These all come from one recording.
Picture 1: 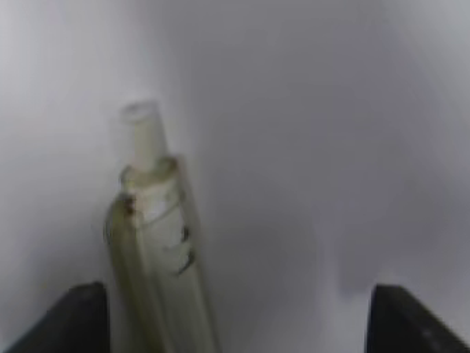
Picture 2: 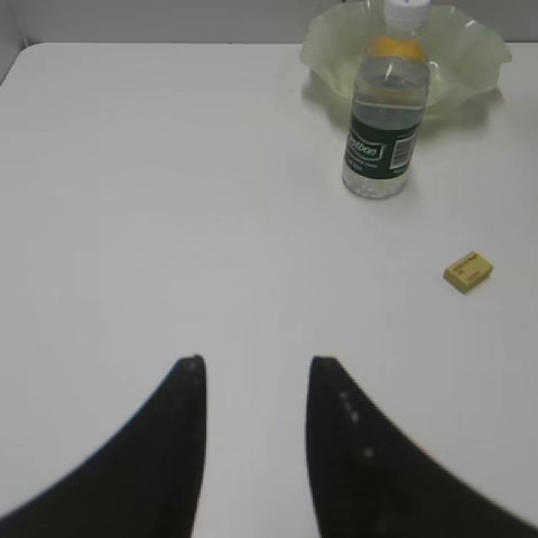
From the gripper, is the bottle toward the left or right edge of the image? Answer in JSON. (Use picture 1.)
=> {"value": "left"}
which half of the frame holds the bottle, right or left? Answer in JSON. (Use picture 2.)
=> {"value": "right"}
